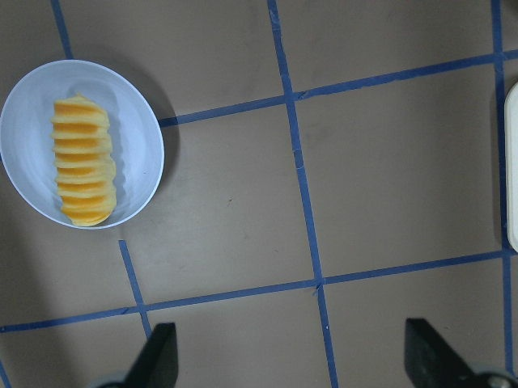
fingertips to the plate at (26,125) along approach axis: 30.8 cm.
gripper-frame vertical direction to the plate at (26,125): Up.
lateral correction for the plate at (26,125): Left 29.7 cm.
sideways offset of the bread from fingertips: Left 21.3 cm.
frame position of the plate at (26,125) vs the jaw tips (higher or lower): Higher.
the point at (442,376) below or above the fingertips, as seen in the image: Below.
